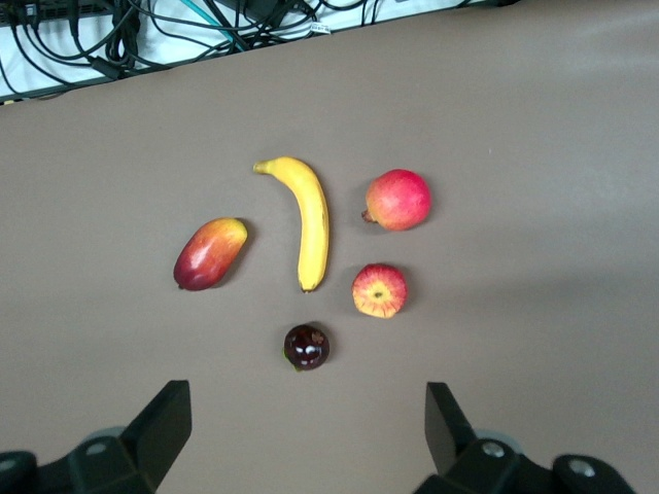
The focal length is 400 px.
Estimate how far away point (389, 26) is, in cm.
52.6
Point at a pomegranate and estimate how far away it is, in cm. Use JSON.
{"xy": [399, 199], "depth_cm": 46.7}
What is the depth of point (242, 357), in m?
0.581
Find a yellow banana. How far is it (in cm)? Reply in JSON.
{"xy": [309, 222], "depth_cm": 51.9}
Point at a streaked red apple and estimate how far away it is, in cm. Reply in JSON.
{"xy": [379, 290], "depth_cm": 48.5}
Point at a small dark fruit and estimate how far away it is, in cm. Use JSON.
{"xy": [307, 348], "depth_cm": 51.3}
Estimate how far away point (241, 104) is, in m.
0.561
